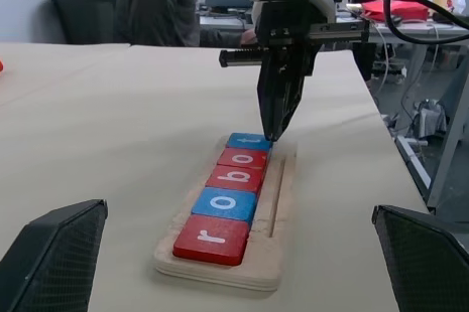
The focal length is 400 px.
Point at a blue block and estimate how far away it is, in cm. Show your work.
Position in the image: (218, 203)
Endpoints: (199, 198), (254, 209)
Apparent size = √((254 - 199)² + (209 - 198)²) = 56 px
Real size ≈ 3.2 cm
Depth = focal length × real size / apparent size = 400 × 3.2 / 56 = 22.9 cm
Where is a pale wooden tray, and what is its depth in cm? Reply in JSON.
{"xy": [260, 270], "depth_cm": 17.5}
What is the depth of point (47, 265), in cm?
6.7
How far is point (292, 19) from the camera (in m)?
0.268
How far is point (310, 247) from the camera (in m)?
0.201
